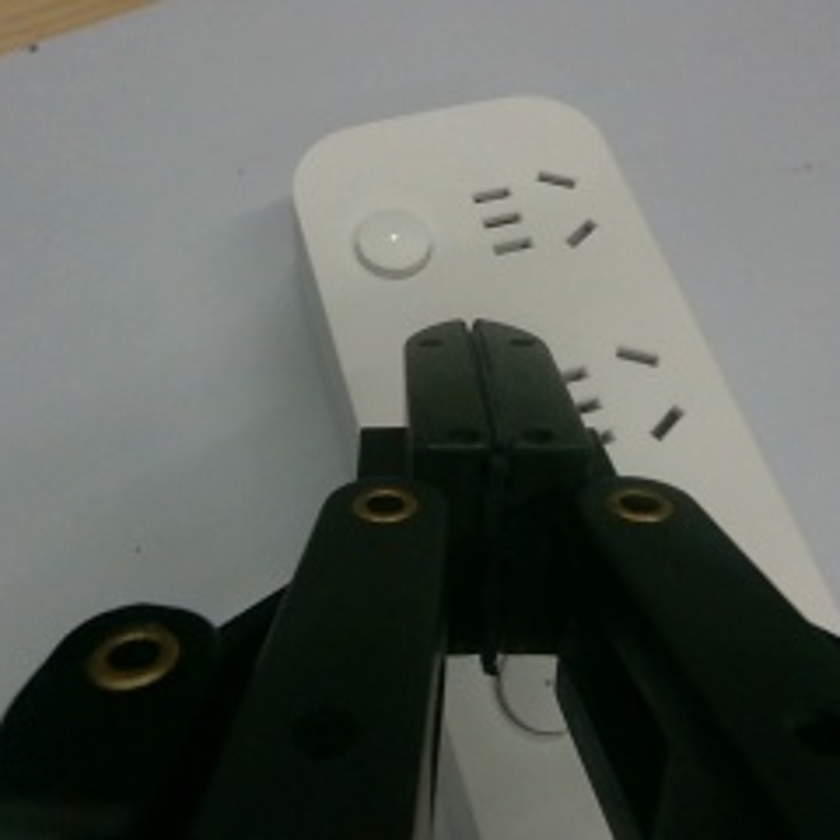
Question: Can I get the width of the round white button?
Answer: 0.015m

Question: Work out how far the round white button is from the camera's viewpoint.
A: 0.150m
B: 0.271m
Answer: A

